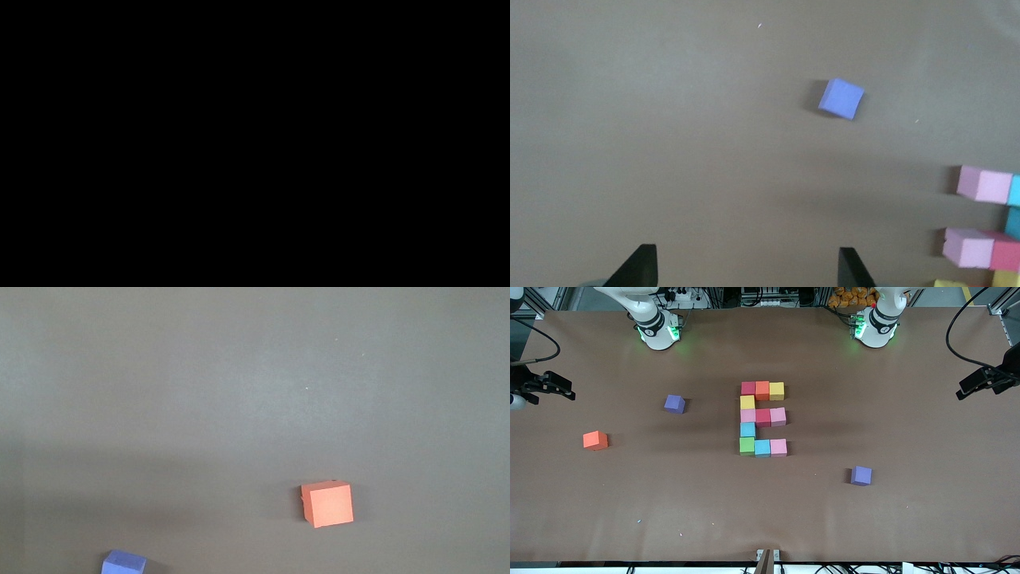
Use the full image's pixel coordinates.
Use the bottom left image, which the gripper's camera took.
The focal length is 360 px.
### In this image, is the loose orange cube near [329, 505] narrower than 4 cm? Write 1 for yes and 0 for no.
0

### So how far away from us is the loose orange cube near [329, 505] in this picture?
Around 544 mm.

